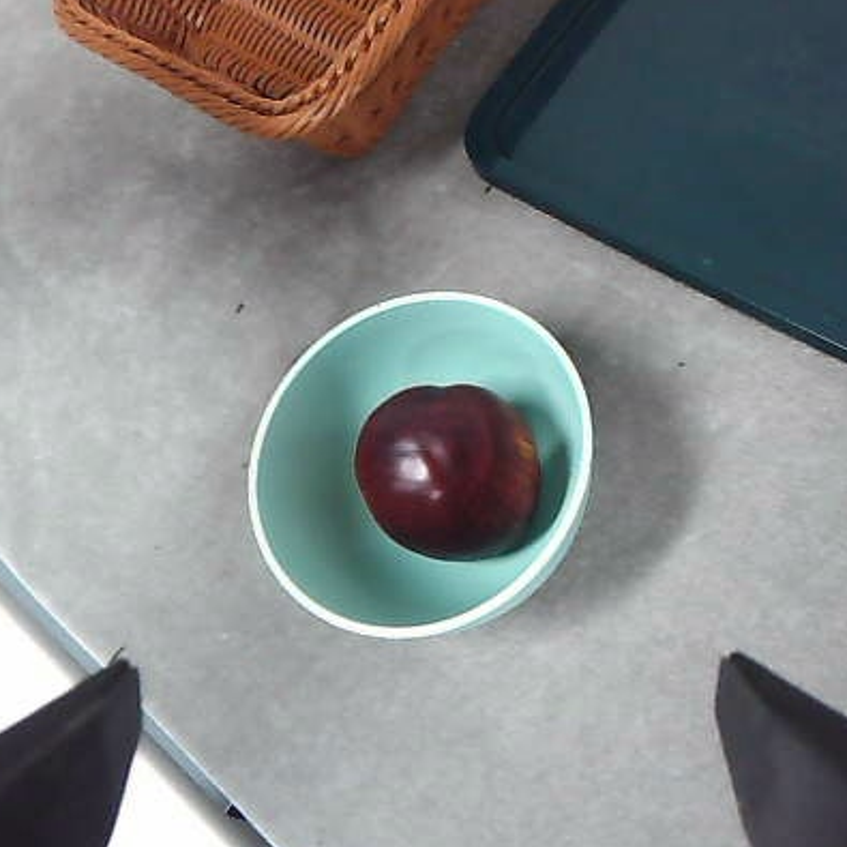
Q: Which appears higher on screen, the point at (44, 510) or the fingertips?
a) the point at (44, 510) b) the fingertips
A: a) the point at (44, 510)
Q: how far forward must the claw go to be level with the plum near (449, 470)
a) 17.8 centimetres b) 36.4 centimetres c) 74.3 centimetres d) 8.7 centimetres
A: a) 17.8 centimetres
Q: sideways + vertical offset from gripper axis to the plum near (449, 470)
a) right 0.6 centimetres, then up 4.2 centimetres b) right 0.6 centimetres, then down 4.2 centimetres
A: b) right 0.6 centimetres, then down 4.2 centimetres
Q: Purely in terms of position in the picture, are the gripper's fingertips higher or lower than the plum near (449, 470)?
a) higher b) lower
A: b) lower
